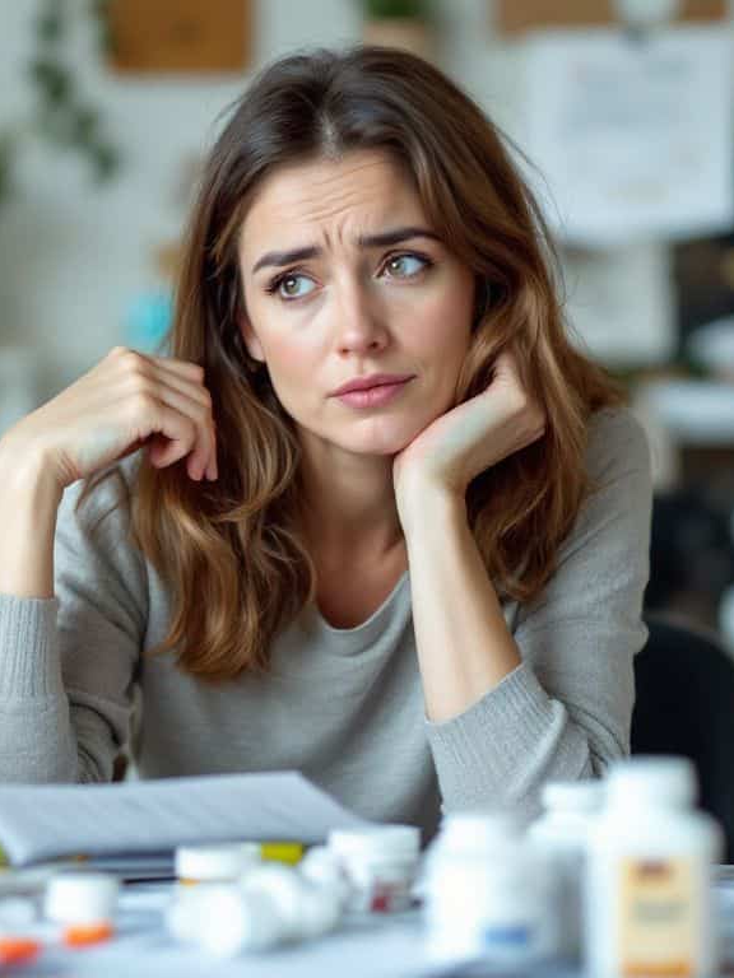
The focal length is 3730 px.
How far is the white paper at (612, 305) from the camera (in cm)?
373.1
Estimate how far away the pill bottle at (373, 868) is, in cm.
168.7
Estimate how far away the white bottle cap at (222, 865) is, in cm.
169.3
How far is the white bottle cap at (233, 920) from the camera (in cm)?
161.4
